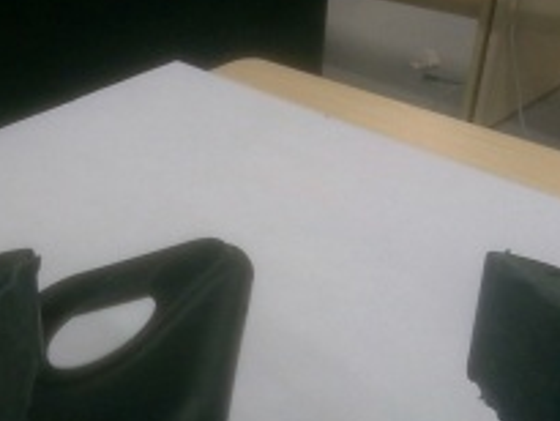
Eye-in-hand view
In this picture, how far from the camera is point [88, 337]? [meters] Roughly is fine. about 0.29 meters
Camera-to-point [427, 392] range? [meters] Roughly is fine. about 0.27 meters
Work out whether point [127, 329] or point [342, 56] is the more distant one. point [342, 56]
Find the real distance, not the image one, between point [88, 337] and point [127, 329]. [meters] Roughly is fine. about 0.02 meters
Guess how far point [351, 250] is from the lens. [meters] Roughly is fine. about 0.36 meters
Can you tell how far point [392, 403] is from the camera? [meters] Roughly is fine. about 0.27 meters
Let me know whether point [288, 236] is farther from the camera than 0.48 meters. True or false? false
